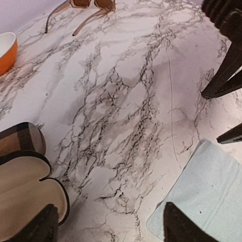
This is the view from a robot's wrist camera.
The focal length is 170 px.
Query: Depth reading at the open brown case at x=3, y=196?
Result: 7.2in
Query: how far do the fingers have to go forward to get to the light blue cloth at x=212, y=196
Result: 2.2in
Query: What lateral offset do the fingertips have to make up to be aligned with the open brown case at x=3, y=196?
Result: left: 5.4in
